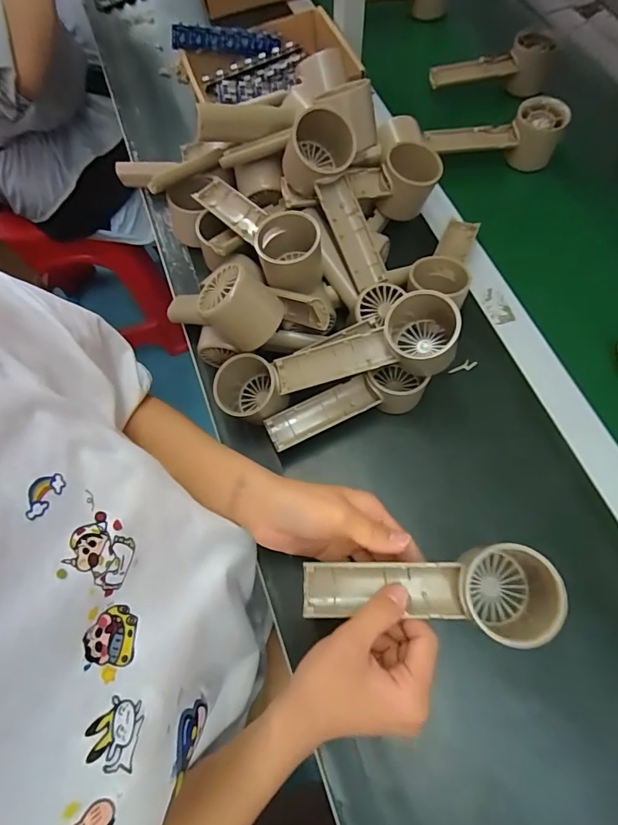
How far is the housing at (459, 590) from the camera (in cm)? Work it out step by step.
Endpoints: (303, 565), (568, 603)
Actual span: about 18.1 cm
Apparent span = sqrt((568 - 303)^2 + (603 - 565)^2) = 268 px
Focal length: about 450 px
Depth = focal length * actual span / apparent span = 450 * 18.1 / 268 = 30.4 cm
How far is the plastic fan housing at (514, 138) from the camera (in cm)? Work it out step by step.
Endpoints: (434, 151), (569, 107)
Actual span: about 17.0 cm
Apparent span = sqrt((569 - 434)^2 + (151 - 107)^2) = 142 px
Depth = focal length * actual span / apparent span = 450 * 17.0 / 142 = 53.9 cm
